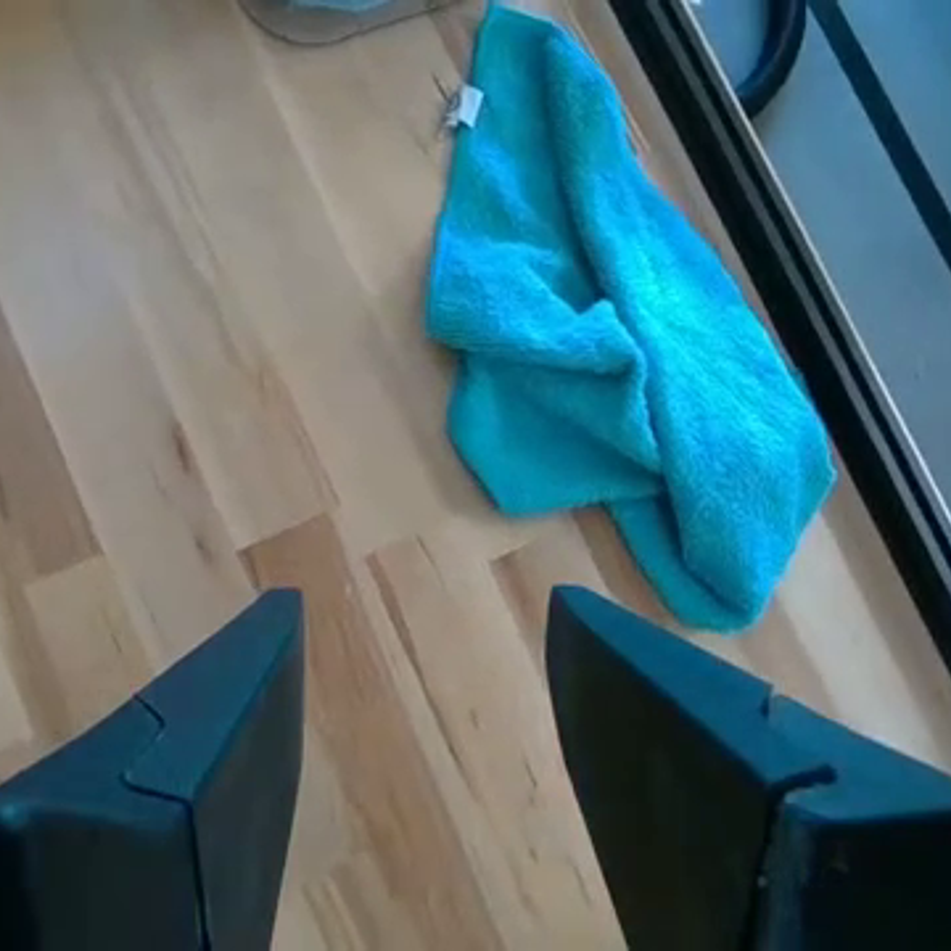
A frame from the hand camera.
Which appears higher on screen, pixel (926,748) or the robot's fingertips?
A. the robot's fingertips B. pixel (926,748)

A

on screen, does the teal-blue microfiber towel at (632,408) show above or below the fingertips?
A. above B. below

A

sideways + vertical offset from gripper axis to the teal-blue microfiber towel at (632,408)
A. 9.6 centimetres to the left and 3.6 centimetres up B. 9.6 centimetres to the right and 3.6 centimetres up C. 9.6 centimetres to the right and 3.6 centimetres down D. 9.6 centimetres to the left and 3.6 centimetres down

C

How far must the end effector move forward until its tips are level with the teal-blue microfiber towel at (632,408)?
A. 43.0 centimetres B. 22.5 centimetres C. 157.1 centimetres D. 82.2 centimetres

B

